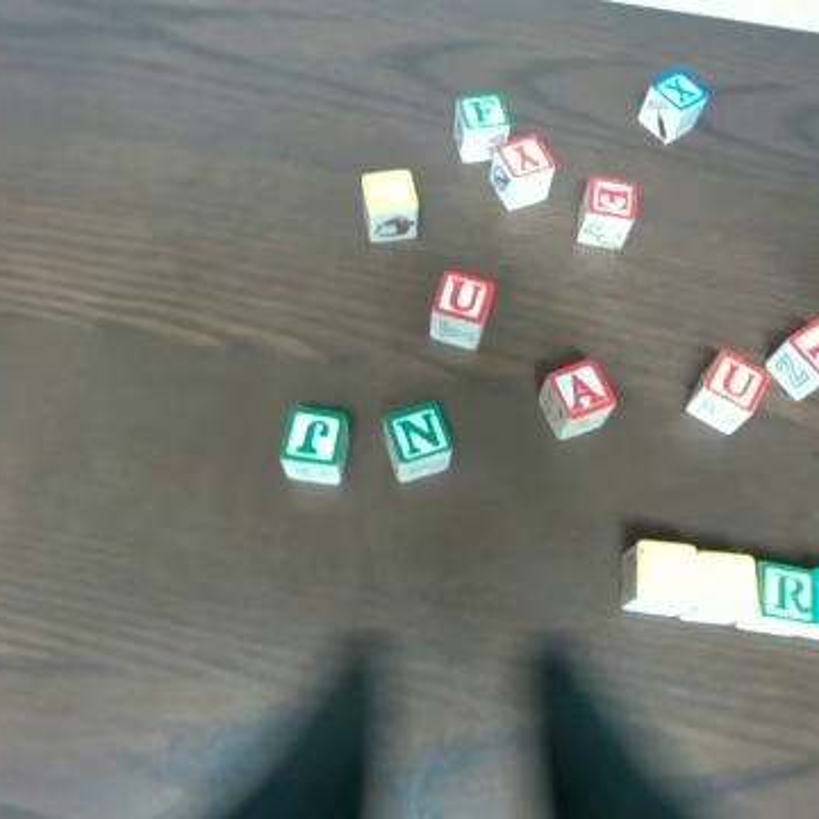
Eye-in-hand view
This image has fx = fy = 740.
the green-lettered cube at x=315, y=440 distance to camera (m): 0.38
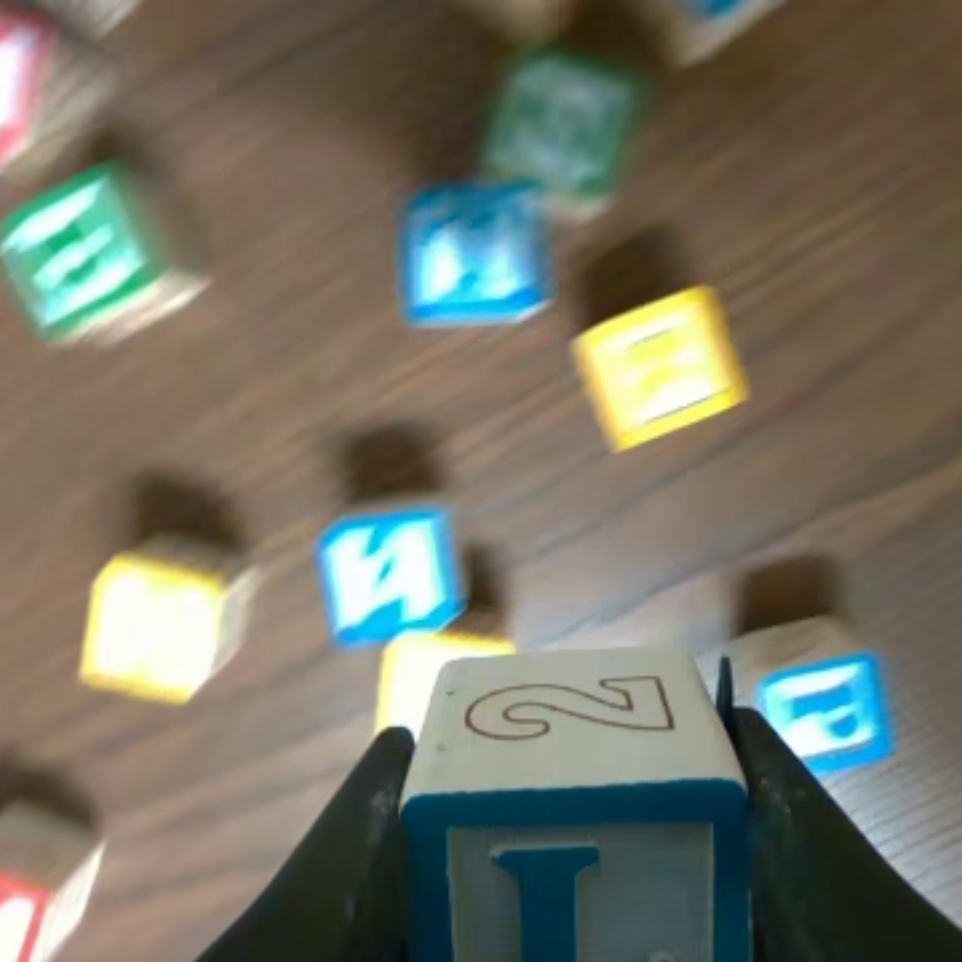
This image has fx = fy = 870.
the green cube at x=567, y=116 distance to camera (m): 0.20
